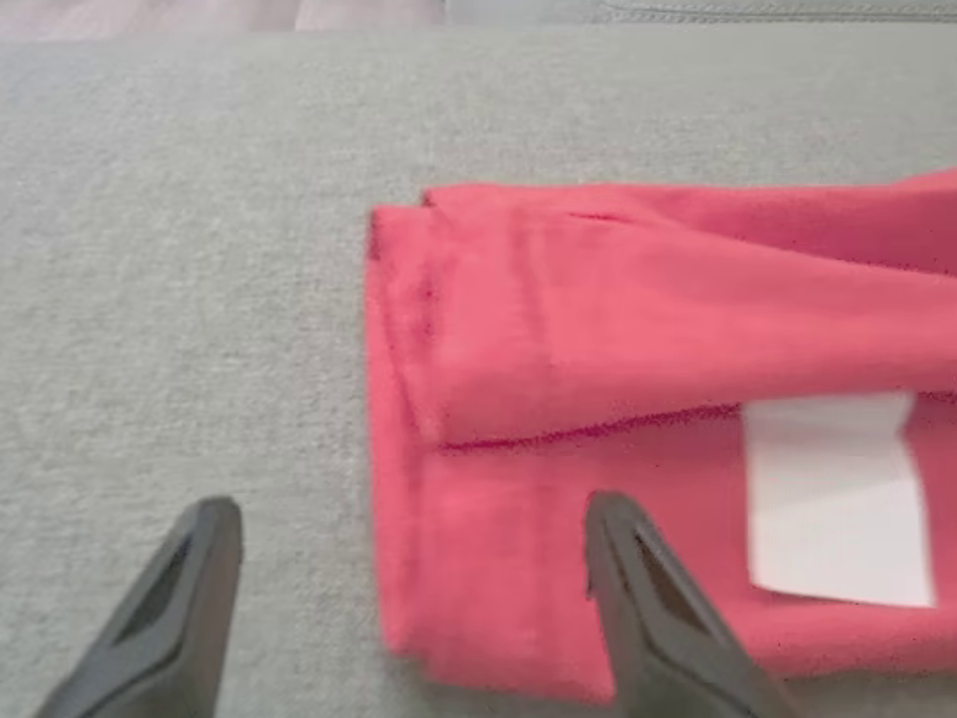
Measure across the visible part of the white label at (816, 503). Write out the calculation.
Real span ≈ 3.1 cm
Endpoints: (747, 507), (924, 499)
Apparent span = sqrt((924 - 747)^2 + (507 - 499)^2) = 177 px
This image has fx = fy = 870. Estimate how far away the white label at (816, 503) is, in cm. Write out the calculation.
Distance from the camera = focal length * real span / apparent span = 870 * 3.1 / 177 = 15.2 cm
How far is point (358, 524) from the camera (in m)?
0.149
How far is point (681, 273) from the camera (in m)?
0.169
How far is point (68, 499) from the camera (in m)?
0.154
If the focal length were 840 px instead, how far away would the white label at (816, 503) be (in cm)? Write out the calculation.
Distance from the camera = focal length * real span / apparent span = 840 * 3.1 / 177 = 14.7 cm
